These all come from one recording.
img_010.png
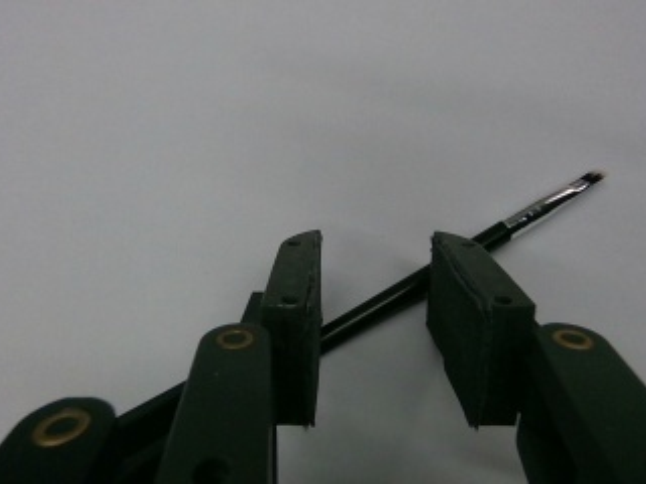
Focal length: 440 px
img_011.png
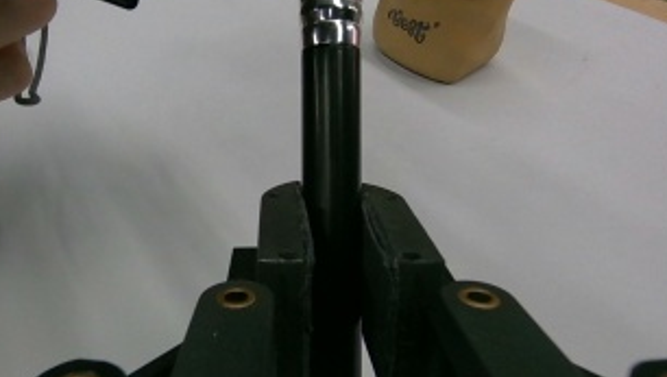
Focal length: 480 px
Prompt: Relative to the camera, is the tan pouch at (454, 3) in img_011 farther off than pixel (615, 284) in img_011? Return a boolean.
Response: True

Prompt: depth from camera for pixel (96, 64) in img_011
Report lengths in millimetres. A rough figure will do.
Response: About 314 millimetres.

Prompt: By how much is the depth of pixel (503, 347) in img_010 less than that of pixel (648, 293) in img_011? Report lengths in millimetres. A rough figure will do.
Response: 145 millimetres.

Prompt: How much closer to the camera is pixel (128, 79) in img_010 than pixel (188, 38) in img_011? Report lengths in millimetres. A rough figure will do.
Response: 199 millimetres.

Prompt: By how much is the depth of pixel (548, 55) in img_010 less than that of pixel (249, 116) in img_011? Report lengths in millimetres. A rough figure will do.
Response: 137 millimetres.

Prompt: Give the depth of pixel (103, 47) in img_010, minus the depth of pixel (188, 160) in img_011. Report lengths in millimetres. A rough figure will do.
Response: -101 millimetres.

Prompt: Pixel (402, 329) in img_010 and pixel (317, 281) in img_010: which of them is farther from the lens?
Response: Pixel (402, 329) in img_010.

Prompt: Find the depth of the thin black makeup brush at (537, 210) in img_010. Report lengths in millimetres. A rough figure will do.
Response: About 120 millimetres.

